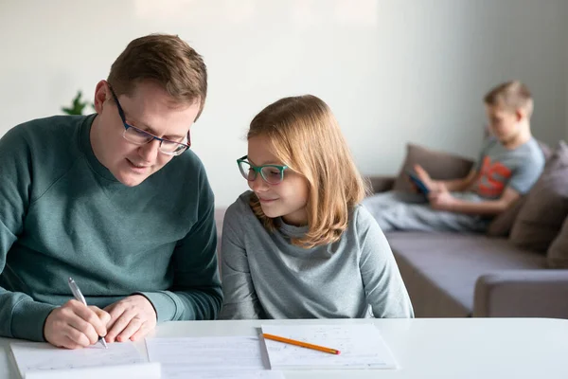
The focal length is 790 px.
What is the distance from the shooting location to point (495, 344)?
1.46m

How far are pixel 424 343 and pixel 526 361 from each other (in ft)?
0.60

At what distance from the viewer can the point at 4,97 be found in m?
4.65

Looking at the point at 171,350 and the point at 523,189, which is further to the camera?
the point at 523,189

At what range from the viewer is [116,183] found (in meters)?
1.62

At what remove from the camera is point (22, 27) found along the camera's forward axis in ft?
15.1

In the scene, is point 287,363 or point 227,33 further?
point 227,33

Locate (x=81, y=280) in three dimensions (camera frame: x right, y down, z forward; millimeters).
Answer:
(-418, 189, 1624)

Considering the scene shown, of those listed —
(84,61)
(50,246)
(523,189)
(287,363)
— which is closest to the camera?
(287,363)

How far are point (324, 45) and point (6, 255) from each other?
3541 millimetres

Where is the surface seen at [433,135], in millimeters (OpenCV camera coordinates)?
(956, -343, 5039)

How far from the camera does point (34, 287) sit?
1612mm

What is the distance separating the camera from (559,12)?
190 inches

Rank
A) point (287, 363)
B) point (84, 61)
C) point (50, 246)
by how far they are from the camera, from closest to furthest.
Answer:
point (287, 363)
point (50, 246)
point (84, 61)

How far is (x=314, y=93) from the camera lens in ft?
16.2

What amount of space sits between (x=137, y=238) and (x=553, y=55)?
394 centimetres

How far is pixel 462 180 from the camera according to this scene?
429 cm

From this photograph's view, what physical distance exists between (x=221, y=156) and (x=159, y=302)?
3.41m

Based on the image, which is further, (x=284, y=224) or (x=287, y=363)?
(x=284, y=224)

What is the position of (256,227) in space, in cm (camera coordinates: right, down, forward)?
(-6, 9, 179)

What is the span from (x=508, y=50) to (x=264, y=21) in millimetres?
1535

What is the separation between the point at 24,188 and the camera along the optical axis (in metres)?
1.55

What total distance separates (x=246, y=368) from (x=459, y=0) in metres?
4.01
